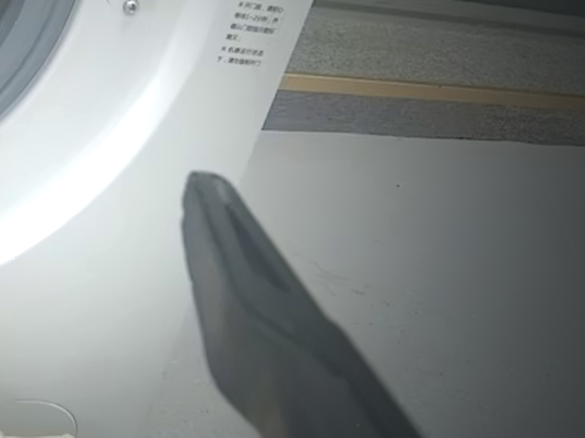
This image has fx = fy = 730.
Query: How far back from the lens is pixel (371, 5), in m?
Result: 1.83
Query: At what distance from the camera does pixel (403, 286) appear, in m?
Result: 1.18
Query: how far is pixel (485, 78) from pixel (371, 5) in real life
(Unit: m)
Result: 0.32
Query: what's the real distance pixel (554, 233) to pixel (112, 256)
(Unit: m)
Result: 1.12
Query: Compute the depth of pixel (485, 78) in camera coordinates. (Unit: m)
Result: 1.70
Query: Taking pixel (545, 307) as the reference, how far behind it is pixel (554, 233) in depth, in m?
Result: 0.20
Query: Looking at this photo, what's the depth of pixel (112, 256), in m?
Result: 0.50
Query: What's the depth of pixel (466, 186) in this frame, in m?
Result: 1.52
